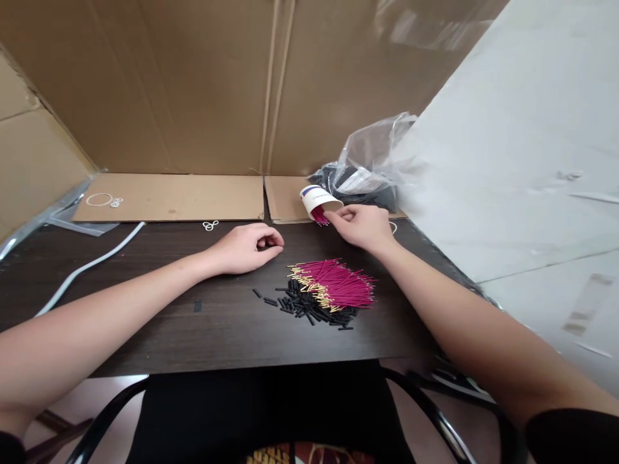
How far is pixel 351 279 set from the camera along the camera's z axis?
35.8cm

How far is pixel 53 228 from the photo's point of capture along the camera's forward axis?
292 mm

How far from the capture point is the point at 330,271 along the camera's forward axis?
14.28 inches

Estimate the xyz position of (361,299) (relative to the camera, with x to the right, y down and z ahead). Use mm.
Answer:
(77, 138, 335)

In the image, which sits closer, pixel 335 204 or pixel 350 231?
pixel 350 231

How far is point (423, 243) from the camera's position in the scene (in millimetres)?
501

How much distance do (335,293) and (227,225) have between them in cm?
25.7

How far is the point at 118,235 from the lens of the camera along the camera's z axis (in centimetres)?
31.3

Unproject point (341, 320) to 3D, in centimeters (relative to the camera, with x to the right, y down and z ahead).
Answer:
(4.4, 16.6, 30.4)

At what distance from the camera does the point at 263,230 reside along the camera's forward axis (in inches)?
13.01

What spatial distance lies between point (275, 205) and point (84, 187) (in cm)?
42.5

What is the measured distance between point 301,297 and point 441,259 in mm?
329

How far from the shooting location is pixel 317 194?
17.12 inches

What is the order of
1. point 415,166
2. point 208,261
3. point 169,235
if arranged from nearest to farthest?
point 208,261, point 169,235, point 415,166

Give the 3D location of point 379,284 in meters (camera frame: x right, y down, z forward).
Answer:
(0.116, 0.119, 0.378)

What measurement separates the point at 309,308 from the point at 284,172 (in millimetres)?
429

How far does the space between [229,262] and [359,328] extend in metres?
0.222

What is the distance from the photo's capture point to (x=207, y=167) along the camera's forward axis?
18.05 inches

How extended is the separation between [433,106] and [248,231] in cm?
46.8

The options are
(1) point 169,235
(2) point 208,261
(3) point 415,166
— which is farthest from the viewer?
(3) point 415,166

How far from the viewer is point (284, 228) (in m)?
0.431

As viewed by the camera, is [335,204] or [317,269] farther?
[335,204]

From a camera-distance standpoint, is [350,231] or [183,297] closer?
[183,297]
